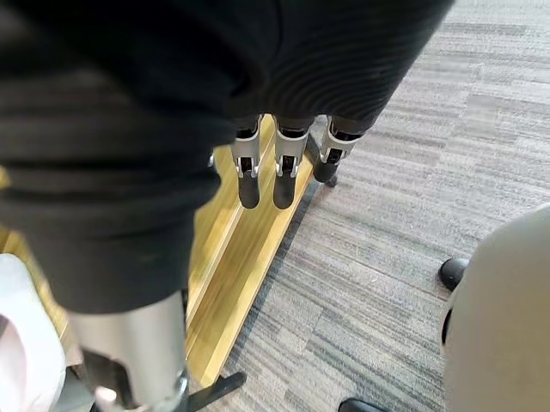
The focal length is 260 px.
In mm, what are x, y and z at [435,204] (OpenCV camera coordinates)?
(341, -23, 527)

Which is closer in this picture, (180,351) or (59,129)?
(59,129)

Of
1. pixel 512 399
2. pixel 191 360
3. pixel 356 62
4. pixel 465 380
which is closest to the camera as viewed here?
pixel 356 62

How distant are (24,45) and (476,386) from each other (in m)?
0.20

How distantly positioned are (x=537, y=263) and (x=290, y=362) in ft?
1.89

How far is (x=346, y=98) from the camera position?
7.3cm

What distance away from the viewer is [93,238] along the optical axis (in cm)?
4.6

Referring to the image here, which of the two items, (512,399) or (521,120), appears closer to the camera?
(512,399)

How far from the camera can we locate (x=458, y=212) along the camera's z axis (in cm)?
50.6

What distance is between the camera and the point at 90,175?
42 mm

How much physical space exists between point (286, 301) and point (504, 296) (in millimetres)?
535

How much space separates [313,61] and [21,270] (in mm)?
428

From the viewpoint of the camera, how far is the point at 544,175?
17.97 inches

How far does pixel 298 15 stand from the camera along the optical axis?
4.9 cm

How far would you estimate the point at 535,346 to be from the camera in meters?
0.11

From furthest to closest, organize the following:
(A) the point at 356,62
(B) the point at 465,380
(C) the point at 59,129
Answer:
(B) the point at 465,380 → (A) the point at 356,62 → (C) the point at 59,129

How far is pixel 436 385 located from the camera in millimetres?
463

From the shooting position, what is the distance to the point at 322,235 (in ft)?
2.04

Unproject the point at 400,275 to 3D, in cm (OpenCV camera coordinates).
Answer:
(27.0, 12.1, 52.9)

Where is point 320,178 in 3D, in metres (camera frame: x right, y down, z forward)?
(0.036, -0.025, 0.173)

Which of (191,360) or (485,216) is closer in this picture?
(485,216)

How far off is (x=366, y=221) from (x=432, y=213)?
127 millimetres

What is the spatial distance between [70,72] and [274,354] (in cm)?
67.5
